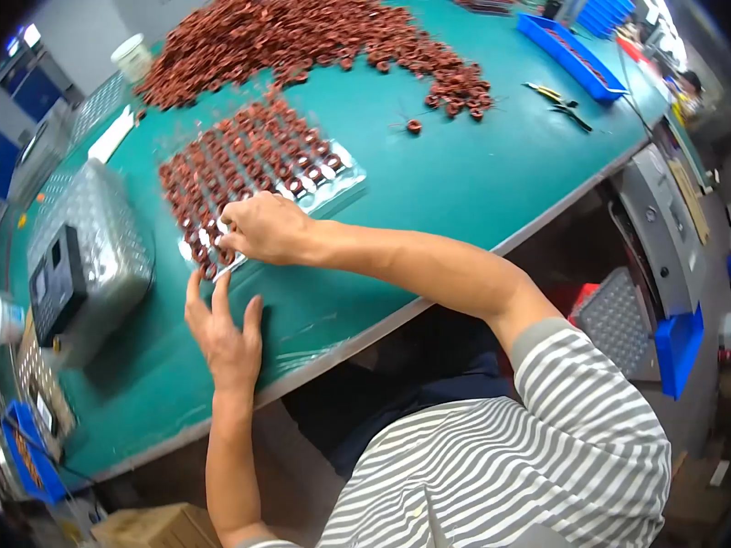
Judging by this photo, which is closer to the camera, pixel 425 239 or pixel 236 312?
pixel 425 239

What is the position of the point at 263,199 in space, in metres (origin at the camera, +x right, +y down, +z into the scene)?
(-0.108, -0.080, 0.276)

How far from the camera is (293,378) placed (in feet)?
1.112

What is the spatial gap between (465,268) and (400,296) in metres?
0.123

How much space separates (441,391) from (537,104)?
0.658 metres

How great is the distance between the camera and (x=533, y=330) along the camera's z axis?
22.6 centimetres

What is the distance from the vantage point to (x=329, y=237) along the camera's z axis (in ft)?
0.920

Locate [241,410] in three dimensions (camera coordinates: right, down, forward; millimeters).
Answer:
(-146, 158, 276)

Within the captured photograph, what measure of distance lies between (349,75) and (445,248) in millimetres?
429

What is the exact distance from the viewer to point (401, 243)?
10.99 inches

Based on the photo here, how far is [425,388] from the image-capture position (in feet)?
1.577

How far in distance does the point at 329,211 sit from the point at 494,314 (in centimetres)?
24.9

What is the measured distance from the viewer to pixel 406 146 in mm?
424

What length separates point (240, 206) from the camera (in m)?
0.275

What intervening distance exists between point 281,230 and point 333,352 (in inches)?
6.63

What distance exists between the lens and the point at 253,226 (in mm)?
267

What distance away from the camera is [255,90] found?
0.414 meters

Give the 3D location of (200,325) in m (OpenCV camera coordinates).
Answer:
(-0.198, 0.060, 0.291)

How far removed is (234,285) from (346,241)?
174 millimetres
